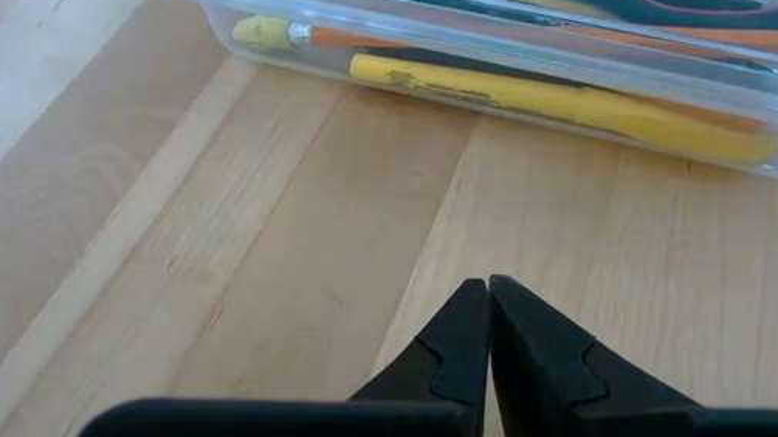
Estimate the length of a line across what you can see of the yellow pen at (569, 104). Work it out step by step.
True size ≈ 12.8 cm
Edges: (353, 56), (775, 150)
Size in the image = √((775 − 353)² + (150 − 56)²) = 432 px
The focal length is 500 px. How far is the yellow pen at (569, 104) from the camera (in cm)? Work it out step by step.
Depth = focal length × true size / size in the image = 500 × 12.8 / 432 = 14.8 cm
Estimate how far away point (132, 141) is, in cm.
16.1
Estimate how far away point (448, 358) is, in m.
0.069
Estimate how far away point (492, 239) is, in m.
0.145
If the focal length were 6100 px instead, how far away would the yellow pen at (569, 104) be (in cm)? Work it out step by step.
Depth = focal length × true size / size in the image = 6100 × 12.8 / 432 = 180.7 cm
